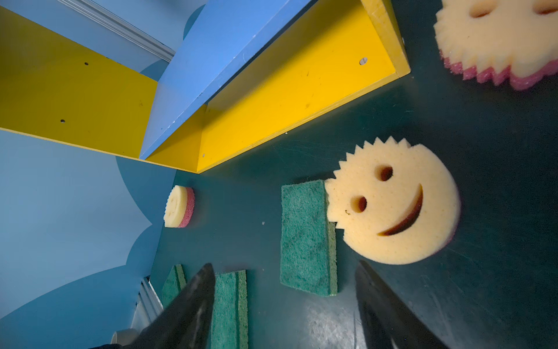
- Measured from the gripper's fingertips, which is farther: the smiley-face sponge at (394, 206) or the blue board at (235, 27)?
- the blue board
- In a straight line, is the shelved green sponge at (309, 255) within 20 centimetres of where the gripper's fingertips are?
- yes
- Is it at most 49 centimetres in a straight line from the gripper's fingertips to the green-topped sponge at (229, 320)?
- yes
